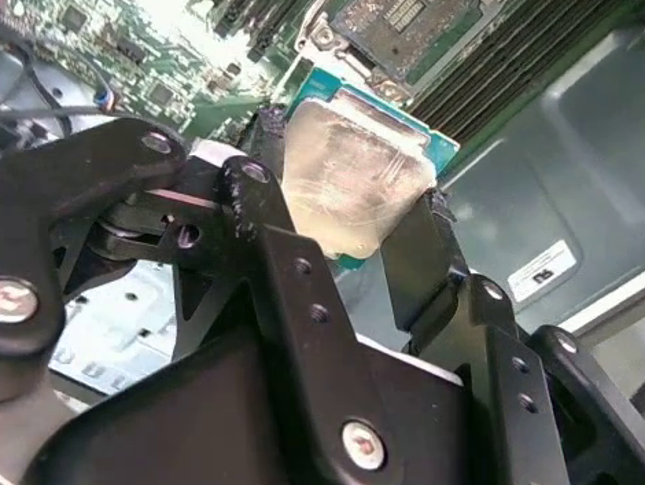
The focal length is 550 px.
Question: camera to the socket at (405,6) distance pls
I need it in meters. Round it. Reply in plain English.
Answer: The socket at (405,6) sits 0.27 meters from the camera.

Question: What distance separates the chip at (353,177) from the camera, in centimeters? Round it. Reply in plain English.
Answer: The distance between the lens and the chip at (353,177) is 15 centimeters.

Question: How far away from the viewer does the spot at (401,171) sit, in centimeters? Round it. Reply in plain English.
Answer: The spot at (401,171) lies at roughly 14 centimeters from the camera.

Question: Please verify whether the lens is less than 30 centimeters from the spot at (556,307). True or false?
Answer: True.

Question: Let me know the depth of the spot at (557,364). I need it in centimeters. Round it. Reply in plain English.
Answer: Relative to the camera, the spot at (557,364) sits at a depth of 11 centimeters.

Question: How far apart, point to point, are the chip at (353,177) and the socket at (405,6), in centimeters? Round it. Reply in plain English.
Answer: Going straight from the chip at (353,177) to the socket at (405,6) covers 17 centimeters.

